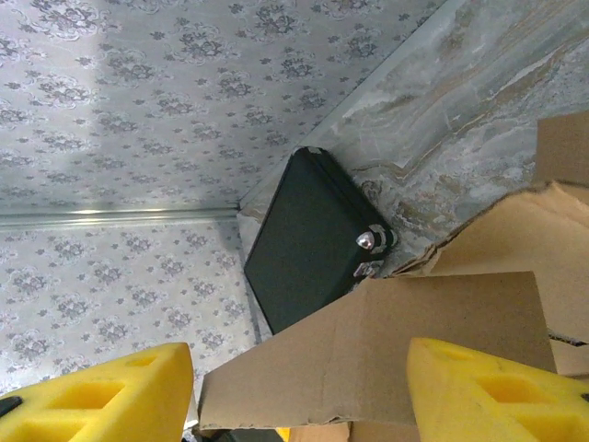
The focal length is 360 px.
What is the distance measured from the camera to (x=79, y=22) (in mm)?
340

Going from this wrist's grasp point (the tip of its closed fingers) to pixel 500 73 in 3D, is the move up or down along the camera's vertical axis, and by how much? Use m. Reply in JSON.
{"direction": "up", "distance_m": 0.182}

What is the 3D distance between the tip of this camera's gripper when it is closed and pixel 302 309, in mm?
463

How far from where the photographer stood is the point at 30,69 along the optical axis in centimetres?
37.8

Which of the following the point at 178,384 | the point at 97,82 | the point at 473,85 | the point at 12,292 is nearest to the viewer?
the point at 178,384

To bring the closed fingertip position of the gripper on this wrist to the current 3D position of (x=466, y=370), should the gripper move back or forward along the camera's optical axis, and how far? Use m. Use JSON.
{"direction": "back", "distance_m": 0.022}

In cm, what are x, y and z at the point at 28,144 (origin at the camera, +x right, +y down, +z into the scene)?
(-37.2, -10.8, 49.5)

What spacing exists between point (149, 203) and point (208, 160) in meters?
0.21

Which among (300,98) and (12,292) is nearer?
(300,98)

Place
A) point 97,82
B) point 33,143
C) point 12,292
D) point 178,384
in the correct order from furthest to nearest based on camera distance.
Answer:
1. point 12,292
2. point 33,143
3. point 97,82
4. point 178,384

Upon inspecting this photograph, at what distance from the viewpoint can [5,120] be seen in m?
0.44

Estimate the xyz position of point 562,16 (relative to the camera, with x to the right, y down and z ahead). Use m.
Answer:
(0.231, -0.177, 0.308)

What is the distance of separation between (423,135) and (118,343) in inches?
26.08

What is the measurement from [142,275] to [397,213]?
559 millimetres

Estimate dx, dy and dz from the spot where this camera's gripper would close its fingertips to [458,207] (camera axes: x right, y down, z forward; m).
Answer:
(0.180, -0.051, 0.304)

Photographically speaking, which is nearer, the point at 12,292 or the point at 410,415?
the point at 410,415

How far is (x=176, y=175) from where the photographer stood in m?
0.69

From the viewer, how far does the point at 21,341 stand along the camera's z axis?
2.043 ft

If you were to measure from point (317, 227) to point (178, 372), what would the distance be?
42.6 centimetres

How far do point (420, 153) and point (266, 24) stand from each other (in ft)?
0.76

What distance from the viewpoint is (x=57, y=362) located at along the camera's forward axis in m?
0.64

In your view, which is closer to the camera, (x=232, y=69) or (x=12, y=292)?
(x=232, y=69)

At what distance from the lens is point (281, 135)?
63.1 cm

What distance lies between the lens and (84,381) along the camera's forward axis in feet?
0.23

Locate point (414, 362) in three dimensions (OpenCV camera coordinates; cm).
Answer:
(2.9, 3.5, 8.9)

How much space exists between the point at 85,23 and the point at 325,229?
34.9cm

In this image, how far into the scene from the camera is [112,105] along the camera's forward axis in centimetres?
46.0
